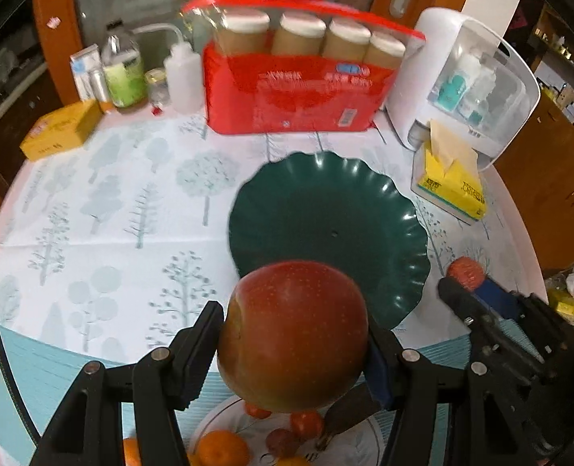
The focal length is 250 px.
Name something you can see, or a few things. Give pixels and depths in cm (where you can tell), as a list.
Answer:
- big red apple (294, 337): 7.4 cm
- empty dark green scalloped plate (324, 212): 30.3 cm
- white plate (348, 454)

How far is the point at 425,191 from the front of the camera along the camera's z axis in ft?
1.13

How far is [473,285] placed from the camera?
0.434 feet

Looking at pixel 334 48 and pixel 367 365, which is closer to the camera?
pixel 367 365

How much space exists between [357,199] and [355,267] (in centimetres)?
9.8

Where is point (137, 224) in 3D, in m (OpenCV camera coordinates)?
(-0.183, -0.012, 0.265)

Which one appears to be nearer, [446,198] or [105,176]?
[105,176]

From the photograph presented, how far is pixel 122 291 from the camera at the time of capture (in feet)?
0.73

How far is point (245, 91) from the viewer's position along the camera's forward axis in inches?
11.03

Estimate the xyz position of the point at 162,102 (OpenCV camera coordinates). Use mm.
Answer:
(-233, -251, 379)

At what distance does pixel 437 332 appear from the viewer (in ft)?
0.82

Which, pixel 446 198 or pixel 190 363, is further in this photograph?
pixel 446 198

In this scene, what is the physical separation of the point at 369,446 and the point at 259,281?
24.5cm

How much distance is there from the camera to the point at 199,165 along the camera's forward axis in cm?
32.1

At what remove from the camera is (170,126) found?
0.36 metres

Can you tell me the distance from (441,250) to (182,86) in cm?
48.2

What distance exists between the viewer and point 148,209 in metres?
0.28

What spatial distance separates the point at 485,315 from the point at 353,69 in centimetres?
31.7
